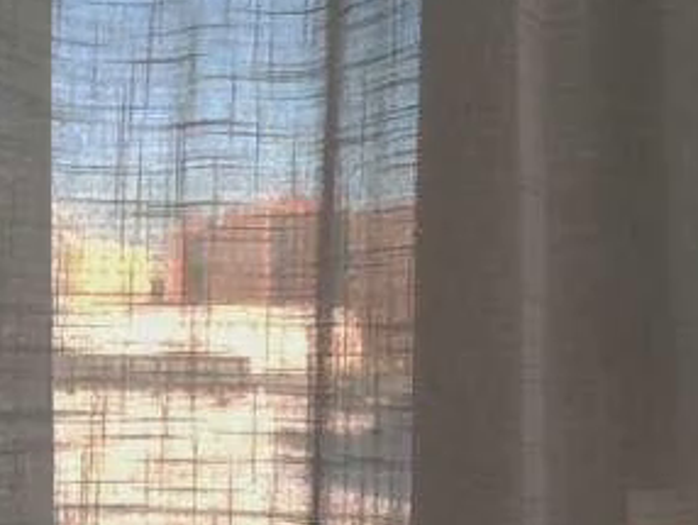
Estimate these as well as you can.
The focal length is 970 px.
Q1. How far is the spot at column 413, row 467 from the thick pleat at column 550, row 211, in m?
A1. 0.65

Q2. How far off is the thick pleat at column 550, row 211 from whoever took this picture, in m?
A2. 2.17

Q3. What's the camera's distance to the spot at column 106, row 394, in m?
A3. 2.32

